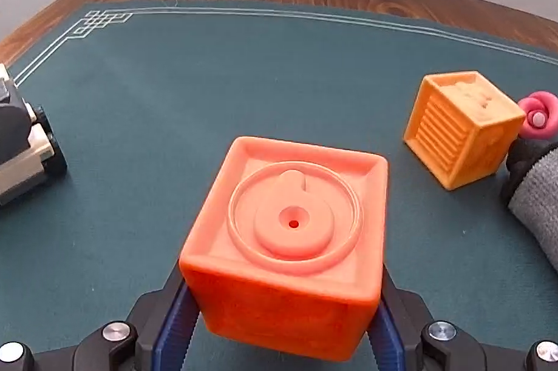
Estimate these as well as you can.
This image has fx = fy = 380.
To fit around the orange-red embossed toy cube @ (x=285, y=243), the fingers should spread 0.051 metres.
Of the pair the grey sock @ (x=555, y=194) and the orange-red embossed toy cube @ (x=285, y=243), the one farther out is the grey sock.
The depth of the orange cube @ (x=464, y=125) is 0.203 metres.
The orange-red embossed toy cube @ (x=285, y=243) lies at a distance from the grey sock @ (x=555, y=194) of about 0.180 metres.
